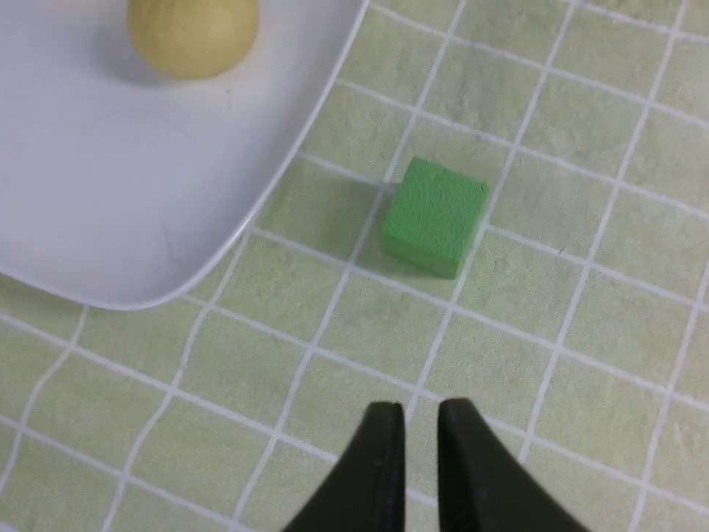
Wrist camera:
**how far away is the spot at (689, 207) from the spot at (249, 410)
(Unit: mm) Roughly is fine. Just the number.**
215

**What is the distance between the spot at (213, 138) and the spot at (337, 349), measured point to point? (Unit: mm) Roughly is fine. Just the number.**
113

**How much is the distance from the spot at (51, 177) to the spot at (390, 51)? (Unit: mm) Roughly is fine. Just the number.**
168

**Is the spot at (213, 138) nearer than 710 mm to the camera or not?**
yep

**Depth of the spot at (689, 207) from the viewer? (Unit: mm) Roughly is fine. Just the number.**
296

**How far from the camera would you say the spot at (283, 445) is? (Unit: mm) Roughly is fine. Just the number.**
282

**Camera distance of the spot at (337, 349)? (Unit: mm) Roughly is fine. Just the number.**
291

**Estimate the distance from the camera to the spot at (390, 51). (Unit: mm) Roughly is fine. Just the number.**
326

